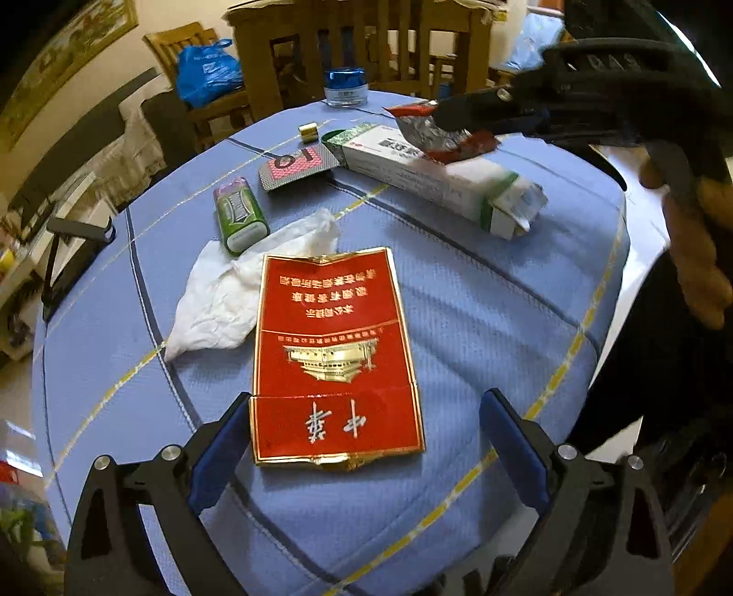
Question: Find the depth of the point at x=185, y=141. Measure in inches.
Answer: approx. 41.8 in

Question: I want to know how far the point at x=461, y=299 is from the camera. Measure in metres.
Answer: approx. 0.151 m

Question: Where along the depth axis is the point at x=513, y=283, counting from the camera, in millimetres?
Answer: approx. 154 mm

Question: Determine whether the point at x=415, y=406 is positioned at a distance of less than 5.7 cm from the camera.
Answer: no

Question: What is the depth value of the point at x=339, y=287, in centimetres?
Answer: approx. 14.5 cm

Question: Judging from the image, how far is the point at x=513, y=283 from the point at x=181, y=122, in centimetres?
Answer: approx. 167.2 cm

